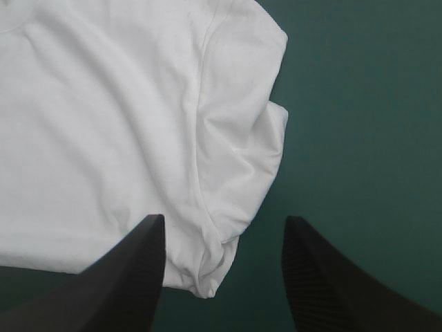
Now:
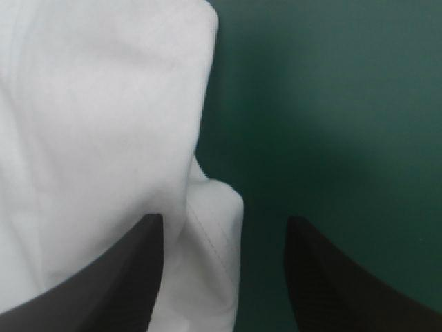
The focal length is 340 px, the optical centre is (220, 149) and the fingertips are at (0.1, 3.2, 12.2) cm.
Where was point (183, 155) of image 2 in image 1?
[270, 81]
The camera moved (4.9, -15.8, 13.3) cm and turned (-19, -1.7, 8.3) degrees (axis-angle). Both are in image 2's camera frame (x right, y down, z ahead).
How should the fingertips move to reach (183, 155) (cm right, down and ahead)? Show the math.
Same point in image 1: (270, 81)
Lens distortion: small
With the camera's turn undone = (270, 81) rotated by (19, 1.7, -8.3) degrees = (267, -59)
Parallax in y = -59 - 155 = -214 px
Pixels from centre = -59 - 149 = -208 px
Depth = (focal length * move down - pixels from centre * move ahead) / parallax = (340 * (-15.8) - (-208) * 13.3) / (-214) = (-5372 - (-2766.4)) / (-214) = -2605.6 / (-214) = 12.2 cm
Right of the camera = (x - centre x) * depth / focal length = (183 - 220) * 12.2 / 340 = -1.3 cm
Down from the camera = (y - centre y) * depth / focal length = (155 - 149) * 12.2 / 340 = 0.2 cm
From the fingertips = (right, down, depth) - fingertips = (-1.3, 0.2, 12.2) - (0.1, 3.2, 12.2) = (-1.4, -3.0, 0.0) cm
If I closed now, would that point be between the fingertips? no
